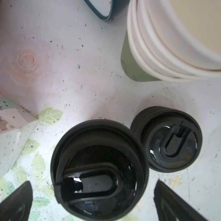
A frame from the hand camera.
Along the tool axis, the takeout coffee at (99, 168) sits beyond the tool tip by 7 millimeters.
